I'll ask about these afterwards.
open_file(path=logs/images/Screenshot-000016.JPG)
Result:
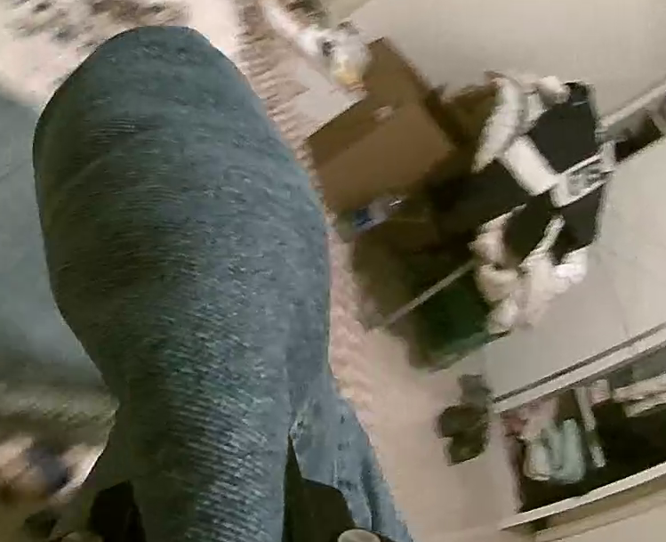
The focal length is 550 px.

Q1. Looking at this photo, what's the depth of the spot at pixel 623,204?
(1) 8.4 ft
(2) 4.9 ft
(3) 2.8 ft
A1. 1

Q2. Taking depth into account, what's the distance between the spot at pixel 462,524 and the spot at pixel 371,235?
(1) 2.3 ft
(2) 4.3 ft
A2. 2

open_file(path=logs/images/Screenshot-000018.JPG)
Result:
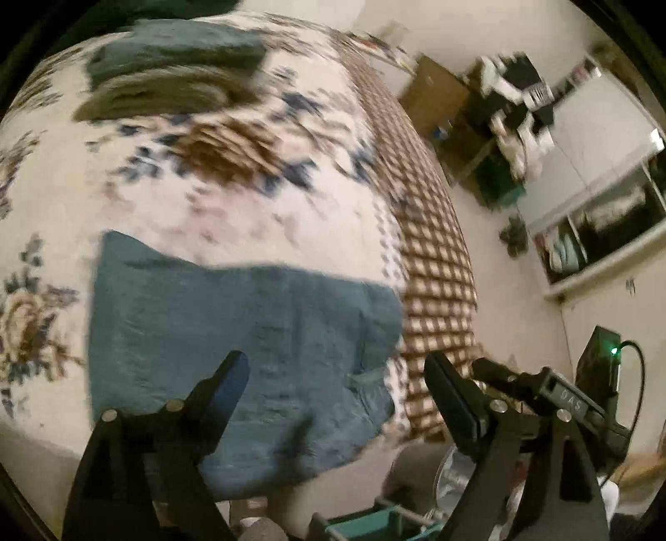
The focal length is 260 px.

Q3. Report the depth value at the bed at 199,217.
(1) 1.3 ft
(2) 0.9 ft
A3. 2

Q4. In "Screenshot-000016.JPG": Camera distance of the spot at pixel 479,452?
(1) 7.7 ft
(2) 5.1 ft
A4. 1

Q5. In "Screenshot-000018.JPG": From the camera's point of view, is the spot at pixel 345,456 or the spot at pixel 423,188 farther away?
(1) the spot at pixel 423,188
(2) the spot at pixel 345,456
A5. 1

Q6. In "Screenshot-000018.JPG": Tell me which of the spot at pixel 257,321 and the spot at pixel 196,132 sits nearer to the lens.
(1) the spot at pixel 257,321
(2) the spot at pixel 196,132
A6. 1

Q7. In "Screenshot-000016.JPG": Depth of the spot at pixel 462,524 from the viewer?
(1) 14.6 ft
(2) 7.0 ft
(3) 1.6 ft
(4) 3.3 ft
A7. 2

